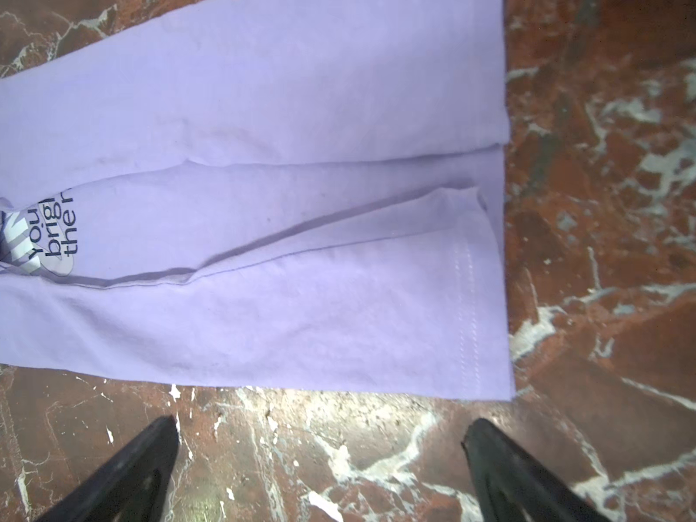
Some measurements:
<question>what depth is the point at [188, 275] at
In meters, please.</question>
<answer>0.198 m.</answer>
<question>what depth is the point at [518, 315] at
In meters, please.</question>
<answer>0.169 m.</answer>
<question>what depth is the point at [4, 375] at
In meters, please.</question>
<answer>0.251 m.</answer>
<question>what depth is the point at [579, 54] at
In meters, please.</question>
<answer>0.154 m.</answer>
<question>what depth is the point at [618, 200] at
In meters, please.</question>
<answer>0.156 m.</answer>
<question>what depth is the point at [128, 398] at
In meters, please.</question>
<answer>0.222 m.</answer>
